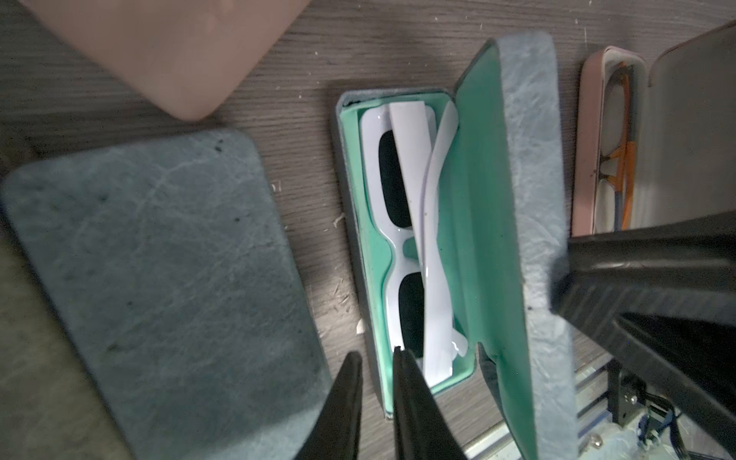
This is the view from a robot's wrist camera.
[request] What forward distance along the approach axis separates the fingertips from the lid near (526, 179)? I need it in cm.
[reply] around 2.1 centimeters
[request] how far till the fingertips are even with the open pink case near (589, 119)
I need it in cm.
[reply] around 15.3 centimeters
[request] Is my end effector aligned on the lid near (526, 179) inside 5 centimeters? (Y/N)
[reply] N
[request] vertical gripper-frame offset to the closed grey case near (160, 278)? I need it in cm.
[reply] up: 3.9 centimeters
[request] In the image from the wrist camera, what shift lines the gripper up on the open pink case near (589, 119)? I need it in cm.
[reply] right: 17.0 centimeters; up: 6.4 centimeters
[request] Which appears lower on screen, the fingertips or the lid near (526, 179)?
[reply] the fingertips
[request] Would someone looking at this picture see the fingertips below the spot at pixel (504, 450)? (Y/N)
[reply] N
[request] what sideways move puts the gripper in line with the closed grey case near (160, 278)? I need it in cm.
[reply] left: 6.4 centimeters
